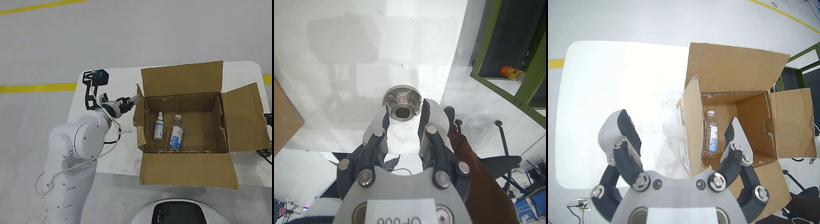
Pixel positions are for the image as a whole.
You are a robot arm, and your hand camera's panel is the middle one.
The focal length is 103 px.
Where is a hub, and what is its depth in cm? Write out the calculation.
Location: (401, 104)
Opposite edges: (394, 86), (412, 118)
Apparent size = sqrt((412 - 394)^2 + (118 - 86)^2) = 37 px
True size ≈ 4.6 cm
Depth = focal length * true size / apparent size = 103 * 4.6 / 37 = 12.8 cm
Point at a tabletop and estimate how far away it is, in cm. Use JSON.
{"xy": [359, 63], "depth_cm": 11.4}
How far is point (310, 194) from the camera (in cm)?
194.0
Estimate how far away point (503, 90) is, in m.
0.427
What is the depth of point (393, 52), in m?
0.107
